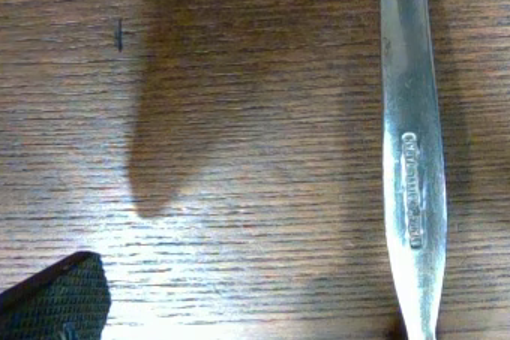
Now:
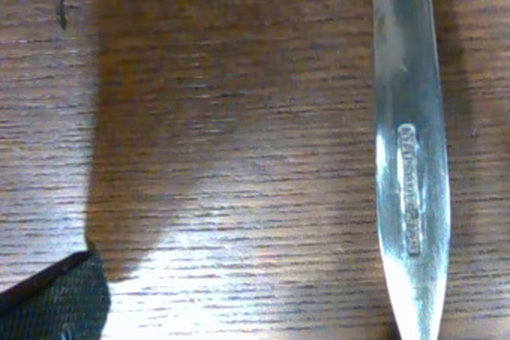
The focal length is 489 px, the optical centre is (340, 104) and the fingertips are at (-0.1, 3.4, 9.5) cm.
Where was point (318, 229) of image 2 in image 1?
[331, 226]
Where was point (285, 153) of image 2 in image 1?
[304, 158]
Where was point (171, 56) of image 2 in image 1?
[210, 74]
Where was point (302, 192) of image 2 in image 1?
[318, 193]
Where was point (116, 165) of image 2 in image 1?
[157, 168]
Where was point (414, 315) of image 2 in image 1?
[416, 301]
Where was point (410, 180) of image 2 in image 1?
[412, 181]
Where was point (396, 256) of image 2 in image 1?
[400, 248]
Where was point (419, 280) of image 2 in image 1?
[420, 270]
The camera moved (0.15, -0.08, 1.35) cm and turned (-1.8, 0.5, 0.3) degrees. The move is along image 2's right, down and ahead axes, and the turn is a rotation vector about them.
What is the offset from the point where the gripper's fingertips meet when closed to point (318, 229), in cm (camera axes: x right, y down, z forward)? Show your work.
In image 1: (331, 226)
Lens distortion: small
Without the rotation = (331, 226) rotated by (1.8, -0.5, -0.3) degrees = (327, 210)
Parallax in y = 210 − 229 = -19 px
Pixels from centre = 210 − 104 = 106 px
Depth = (focal length × move down − pixels from centre × move ahead) / parallax = (489 × (-0.08) − 106 × 1.35) / (-19) = (-39.12 − 143.1) / (-19) = -182.22 / (-19) = 9.6 cm
Right of the camera = (x − centre x) × depth / focal length = (318 − 340) × 9.6 / 489 = -0.4 cm
Down from the camera = (y − centre y) × depth / focal length = (229 − 104) × 9.6 / 489 = 2.5 cm
Offset = (right, down, depth) − fingertips = (-0.4, 2.5, 9.6) − (-0.1, 3.4, 9.5) = (-0.3, -0.9, 0.1) cm
Between the fingers? yes
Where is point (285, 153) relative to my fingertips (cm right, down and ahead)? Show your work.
In image 1: (304, 158)
Lens distortion: small
Without the rotation = (304, 158) rotated by (1.8, -0.5, -0.3) degrees = (300, 143)
Parallax in x = 300 − 285 = 15 px
Pixels from centre = 300 − 340 = -40 px
Depth = (focal length × move right − pixels from centre × move ahead) / parallax = (489 × 0.15 − (-40) × 1.35) / 15 = (73.35 − (-54)) / 15 = 127.35 / 15 = 8.5 cm
Right of the camera = (x − centre x) × depth / focal length = (285 − 340) × 8.5 / 489 = -1.0 cm
Down from the camera = (y − centre y) × depth / focal length = (153 − 104) × 8.5 / 489 = 0.9 cm
Offset = (right, down, depth) − fingertips = (-1.0, 0.9, 8.5) − (-0.1, 3.4, 9.5) = (-0.9, -2.5, -1.0) cm
Between the fingers? no
